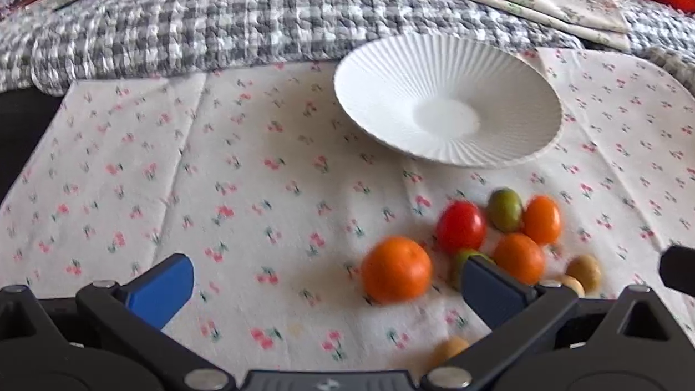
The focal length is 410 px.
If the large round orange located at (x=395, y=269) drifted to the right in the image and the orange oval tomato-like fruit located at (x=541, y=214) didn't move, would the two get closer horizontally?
yes
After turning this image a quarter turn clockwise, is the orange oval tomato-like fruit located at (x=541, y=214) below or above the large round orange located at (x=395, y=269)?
below
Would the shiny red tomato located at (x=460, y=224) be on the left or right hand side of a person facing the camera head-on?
left
